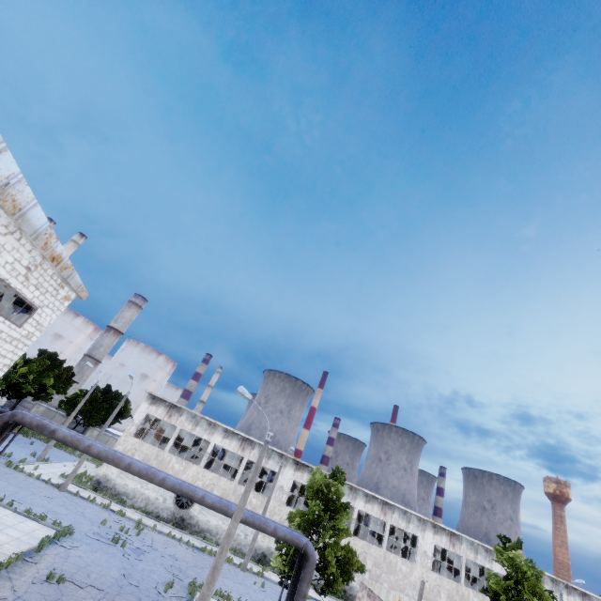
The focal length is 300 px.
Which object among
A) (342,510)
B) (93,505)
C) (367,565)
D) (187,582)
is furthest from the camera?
(367,565)

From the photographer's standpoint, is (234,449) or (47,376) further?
(47,376)

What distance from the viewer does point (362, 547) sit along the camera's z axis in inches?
1289

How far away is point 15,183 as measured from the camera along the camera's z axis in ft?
31.7

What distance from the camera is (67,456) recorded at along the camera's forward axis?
38625 mm

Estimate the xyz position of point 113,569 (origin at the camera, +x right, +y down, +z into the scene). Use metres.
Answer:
(-10.51, 15.09, 16.86)

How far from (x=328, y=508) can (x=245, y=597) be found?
10.2 m

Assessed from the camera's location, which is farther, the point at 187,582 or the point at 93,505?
the point at 93,505

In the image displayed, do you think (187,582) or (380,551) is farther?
(380,551)

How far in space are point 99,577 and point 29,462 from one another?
21254 millimetres

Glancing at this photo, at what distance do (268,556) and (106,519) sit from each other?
16744 millimetres

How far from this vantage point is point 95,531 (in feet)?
68.0

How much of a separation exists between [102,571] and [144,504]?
1542 cm

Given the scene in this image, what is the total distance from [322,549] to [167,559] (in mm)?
11899

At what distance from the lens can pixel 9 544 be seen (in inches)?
586

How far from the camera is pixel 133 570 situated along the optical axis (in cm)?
1778

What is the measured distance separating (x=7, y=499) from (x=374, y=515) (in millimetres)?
33352

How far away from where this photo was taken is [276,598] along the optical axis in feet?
76.4

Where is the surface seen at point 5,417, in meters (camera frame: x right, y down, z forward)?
(-14.54, 5.76, 14.80)

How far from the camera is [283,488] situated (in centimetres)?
3328

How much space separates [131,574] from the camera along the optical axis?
680 inches

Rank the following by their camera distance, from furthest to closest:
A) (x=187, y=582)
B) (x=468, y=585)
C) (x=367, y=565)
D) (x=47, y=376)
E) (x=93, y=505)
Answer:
(x=468, y=585) > (x=47, y=376) > (x=367, y=565) > (x=93, y=505) > (x=187, y=582)

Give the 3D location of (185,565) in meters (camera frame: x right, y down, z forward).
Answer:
(-8.32, 19.19, 21.73)
